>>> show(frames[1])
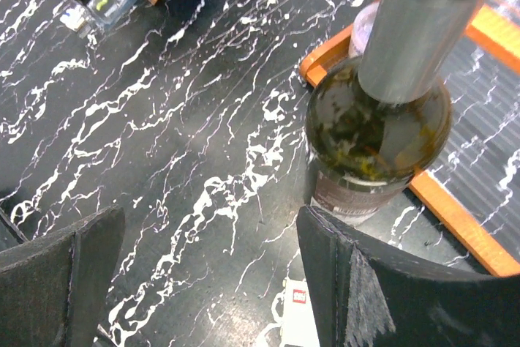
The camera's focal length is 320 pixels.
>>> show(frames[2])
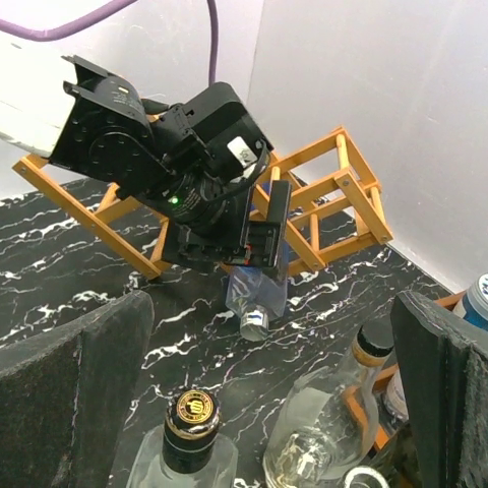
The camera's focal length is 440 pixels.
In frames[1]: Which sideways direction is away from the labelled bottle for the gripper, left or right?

Left

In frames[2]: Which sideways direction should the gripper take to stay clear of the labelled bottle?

Left

